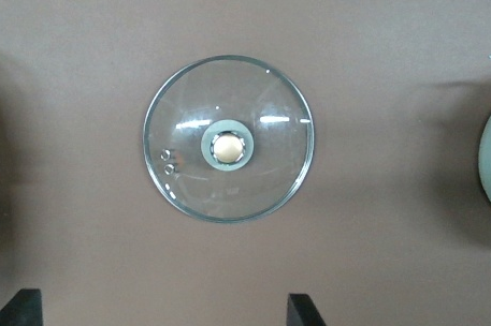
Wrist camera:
**Not the length, the width: how wide is the lid located at (229,133)?**
24.0 cm or so.

